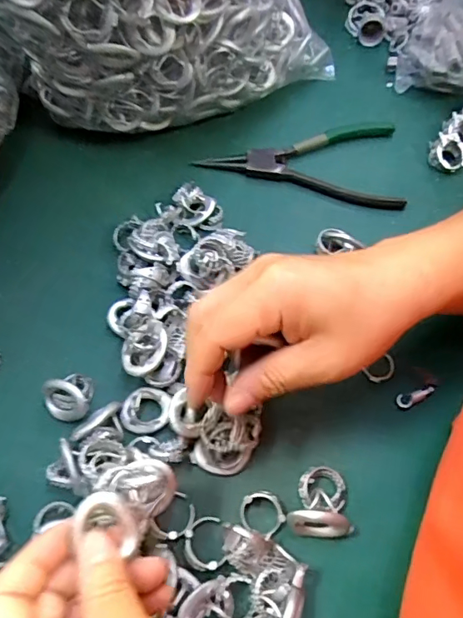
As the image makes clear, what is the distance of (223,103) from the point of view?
1.304 feet

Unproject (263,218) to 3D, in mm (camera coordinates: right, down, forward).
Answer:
(27, -77, 412)

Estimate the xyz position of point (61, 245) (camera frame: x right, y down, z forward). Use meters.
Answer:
(-0.129, -0.048, 0.369)

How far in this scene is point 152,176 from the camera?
1.308 feet

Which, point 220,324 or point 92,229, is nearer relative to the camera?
point 220,324

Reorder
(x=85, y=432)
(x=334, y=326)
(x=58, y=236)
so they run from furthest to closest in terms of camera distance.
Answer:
(x=58, y=236) > (x=85, y=432) > (x=334, y=326)

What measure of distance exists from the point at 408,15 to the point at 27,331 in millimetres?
456

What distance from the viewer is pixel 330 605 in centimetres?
26.8

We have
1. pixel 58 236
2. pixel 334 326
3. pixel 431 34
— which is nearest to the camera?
pixel 334 326

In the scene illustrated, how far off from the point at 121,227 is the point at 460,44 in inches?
13.26

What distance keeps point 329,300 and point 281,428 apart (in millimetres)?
123

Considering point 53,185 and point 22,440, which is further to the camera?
point 53,185

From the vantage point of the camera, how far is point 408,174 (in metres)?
0.403

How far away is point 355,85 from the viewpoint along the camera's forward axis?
0.451 meters

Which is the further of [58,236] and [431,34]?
[431,34]

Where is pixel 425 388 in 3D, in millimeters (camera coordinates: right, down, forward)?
(129, 53, 323)

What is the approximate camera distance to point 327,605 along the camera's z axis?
0.881 ft

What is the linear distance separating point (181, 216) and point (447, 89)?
273 millimetres

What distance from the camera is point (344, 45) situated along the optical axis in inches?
18.80

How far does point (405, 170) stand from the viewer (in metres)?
0.405

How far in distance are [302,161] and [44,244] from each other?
0.217m

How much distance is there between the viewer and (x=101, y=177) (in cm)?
39.9
